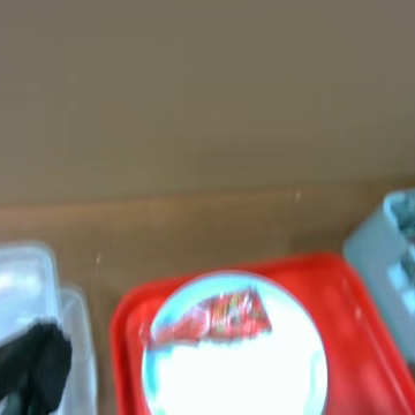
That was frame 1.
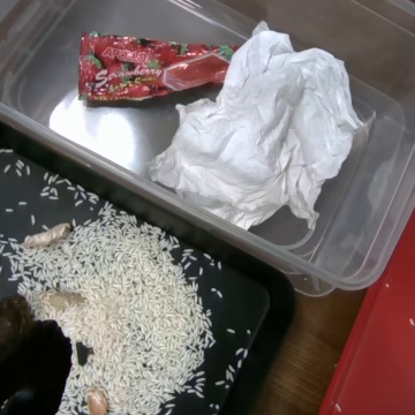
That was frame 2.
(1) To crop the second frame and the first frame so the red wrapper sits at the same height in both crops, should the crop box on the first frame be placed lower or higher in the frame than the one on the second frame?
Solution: Lower.
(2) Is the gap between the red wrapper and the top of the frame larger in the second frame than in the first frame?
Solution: No.
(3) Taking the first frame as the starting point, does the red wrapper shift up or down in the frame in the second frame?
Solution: Up.
